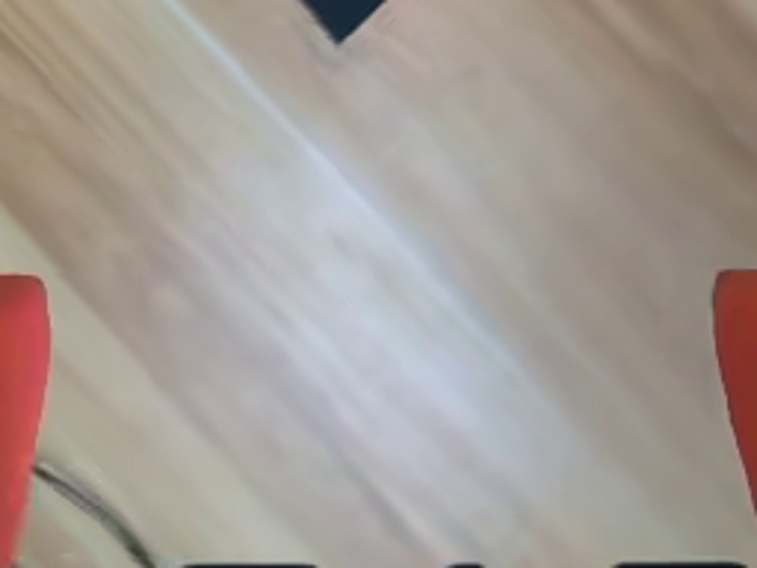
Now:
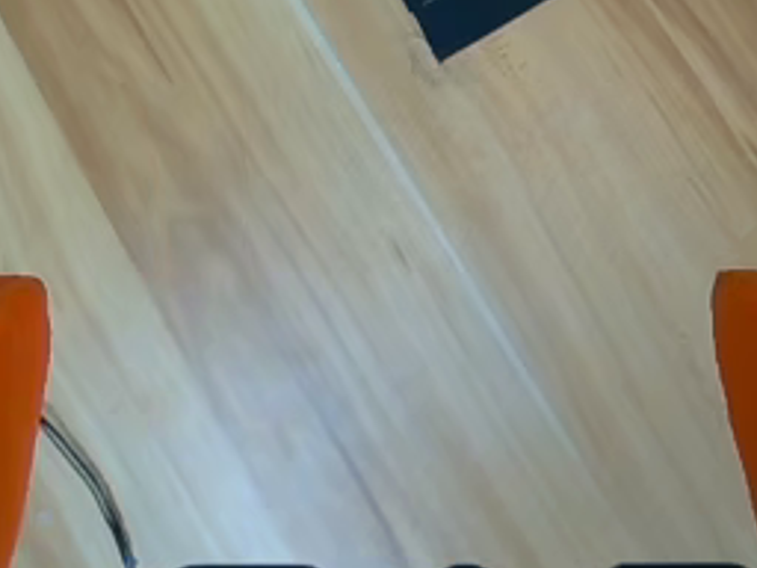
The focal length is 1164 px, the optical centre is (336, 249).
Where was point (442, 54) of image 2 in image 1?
[338, 36]
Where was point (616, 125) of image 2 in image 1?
[525, 73]
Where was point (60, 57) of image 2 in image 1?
out of view
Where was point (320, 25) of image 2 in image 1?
[212, 31]
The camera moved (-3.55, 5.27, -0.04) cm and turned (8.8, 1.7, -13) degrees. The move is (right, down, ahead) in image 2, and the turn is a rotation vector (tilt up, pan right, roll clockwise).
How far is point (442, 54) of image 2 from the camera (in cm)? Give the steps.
In image 1: (338, 36)
Lens distortion: small
Corrected for the turn = (338, 36) rotated by (-8.8, -1.7, 13) degrees = (331, 218)
Parallax in y = 218 − 54 = 164 px
Pixels from centre = 218 − 249 = -31 px
Depth = (focal length × move down − pixels from centre × move ahead) ÷ parallax = (1164 × 5.27 − (-31) × (-0.04)) ÷ 164 = (6134.28 − 1.24) ÷ 164 = 6133.04 ÷ 164 = 37.4 cm
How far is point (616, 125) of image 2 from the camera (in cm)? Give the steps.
In image 1: (525, 73)
Lens distortion: small
Corrected for the turn = (525, 73) rotated by (-8.8, -1.7, 13) degrees = (503, 294)
Parallax in y = 294 − 125 = 169 px
Pixels from centre = 294 − 249 = 45 px
Depth = (focal length × move down − pixels from centre × move ahead) ÷ parallax = (1164 × 5.27 − 45 × (-0.04)) ÷ 169 = (6134.28 − (-1.8)) ÷ 169 = 6136.08 ÷ 169 = 36.3 cm
